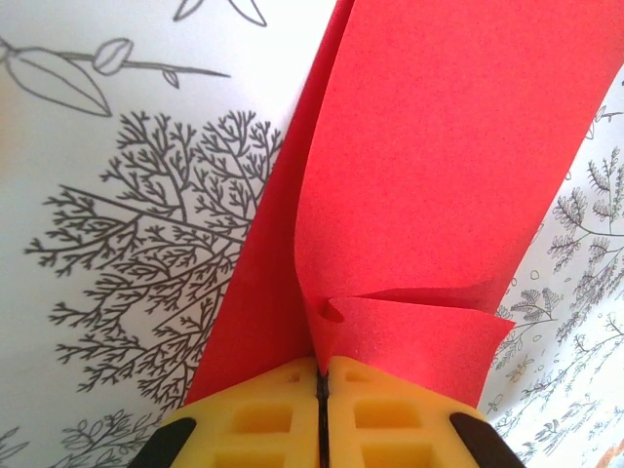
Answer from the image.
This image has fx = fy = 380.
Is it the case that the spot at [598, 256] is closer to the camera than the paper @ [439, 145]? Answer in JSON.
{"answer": false}
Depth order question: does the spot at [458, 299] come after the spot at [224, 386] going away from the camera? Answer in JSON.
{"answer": true}
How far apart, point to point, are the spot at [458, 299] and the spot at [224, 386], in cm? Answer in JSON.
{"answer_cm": 7.3}
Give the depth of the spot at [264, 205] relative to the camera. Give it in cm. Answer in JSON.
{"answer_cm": 7.2}
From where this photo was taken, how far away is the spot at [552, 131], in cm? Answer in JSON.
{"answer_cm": 11.2}
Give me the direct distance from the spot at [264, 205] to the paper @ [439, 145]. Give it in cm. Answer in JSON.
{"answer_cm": 4.5}
